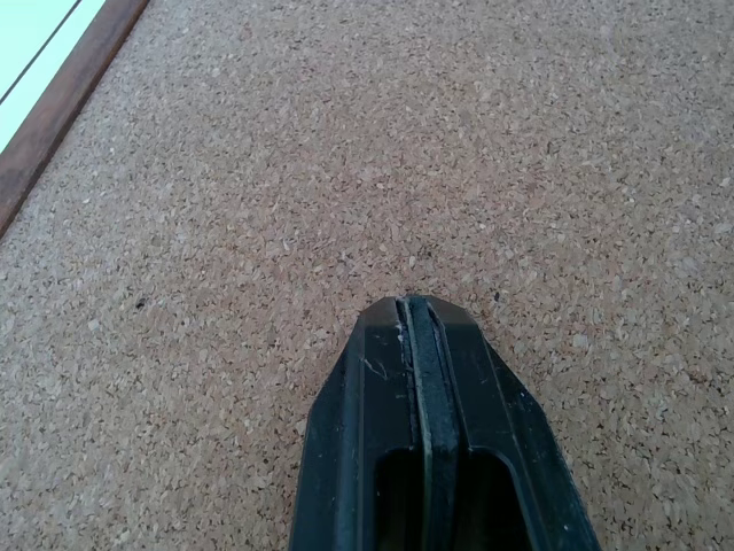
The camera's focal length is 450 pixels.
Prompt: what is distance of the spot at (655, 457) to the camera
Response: The depth is 8.6 cm.

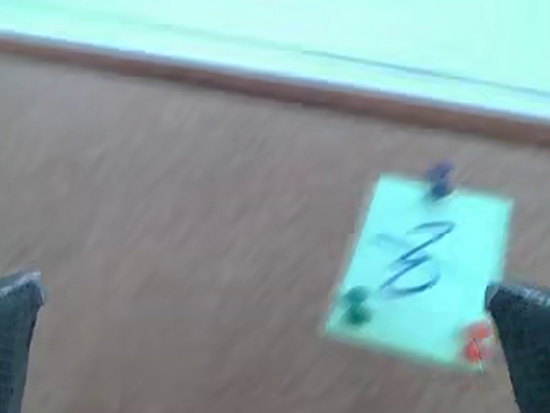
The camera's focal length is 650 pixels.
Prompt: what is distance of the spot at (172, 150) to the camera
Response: The depth is 30.0 cm.

